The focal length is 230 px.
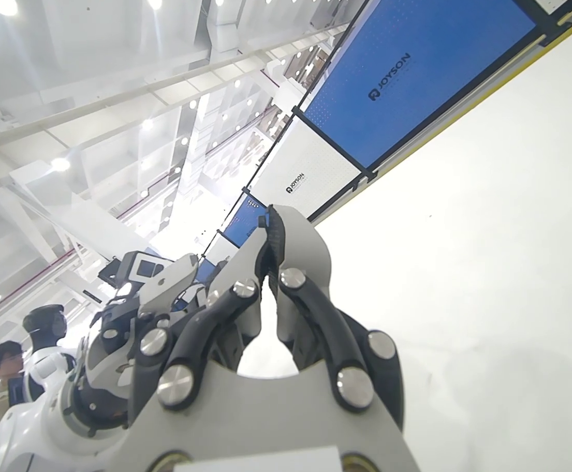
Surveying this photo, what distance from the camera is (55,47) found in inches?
101.05

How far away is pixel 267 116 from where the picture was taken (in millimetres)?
5746

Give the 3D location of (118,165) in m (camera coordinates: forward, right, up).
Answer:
(3.988, -2.960, 1.263)

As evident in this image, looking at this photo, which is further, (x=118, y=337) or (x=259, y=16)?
(x=259, y=16)

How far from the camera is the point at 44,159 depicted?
280.0 centimetres

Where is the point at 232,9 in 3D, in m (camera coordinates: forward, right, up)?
(3.765, -0.929, 3.955)

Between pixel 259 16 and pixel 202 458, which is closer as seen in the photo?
pixel 202 458

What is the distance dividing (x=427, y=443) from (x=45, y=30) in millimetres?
4313

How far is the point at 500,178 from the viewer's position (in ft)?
0.718

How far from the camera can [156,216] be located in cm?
528.1

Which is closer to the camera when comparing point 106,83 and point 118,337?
point 118,337

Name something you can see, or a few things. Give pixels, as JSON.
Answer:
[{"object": "zip tie", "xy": [264, 221]}]

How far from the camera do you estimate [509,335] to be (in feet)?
0.469

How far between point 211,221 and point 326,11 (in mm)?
6012

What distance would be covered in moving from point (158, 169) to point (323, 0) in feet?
18.803

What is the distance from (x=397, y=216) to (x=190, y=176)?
5.815 metres

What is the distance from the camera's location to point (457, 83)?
1473 millimetres

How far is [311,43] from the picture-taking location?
5367 millimetres
